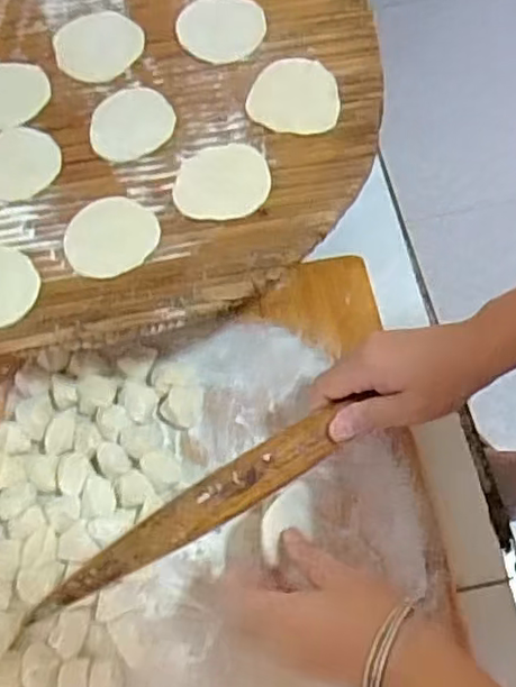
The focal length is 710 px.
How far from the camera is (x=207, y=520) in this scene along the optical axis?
17.20 inches

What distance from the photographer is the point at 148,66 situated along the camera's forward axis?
56.5 cm

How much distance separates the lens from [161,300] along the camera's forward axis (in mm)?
474

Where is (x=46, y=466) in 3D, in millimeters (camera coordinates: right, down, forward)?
(-156, 91, 523)

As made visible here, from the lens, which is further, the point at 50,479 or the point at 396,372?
the point at 50,479

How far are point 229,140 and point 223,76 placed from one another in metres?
0.064

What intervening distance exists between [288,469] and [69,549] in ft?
0.562

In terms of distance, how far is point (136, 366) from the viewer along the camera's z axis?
54.3 cm

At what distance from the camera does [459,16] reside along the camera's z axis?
1669 mm

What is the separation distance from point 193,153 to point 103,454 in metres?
0.232

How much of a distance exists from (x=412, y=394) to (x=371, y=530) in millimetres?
120

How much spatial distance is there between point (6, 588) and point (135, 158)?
31.9cm

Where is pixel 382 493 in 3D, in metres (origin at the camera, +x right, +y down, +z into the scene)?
(0.091, 0.109, 0.515)

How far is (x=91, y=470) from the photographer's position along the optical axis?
0.513 m

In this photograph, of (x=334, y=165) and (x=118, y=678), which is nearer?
(x=118, y=678)

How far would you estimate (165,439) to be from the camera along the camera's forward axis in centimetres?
54.2

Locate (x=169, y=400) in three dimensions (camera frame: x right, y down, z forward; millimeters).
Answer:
(-67, 43, 534)

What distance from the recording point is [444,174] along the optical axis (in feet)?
4.927

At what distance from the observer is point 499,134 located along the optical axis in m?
1.572

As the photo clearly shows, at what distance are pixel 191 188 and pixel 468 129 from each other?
4.053ft

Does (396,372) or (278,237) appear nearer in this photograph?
(396,372)
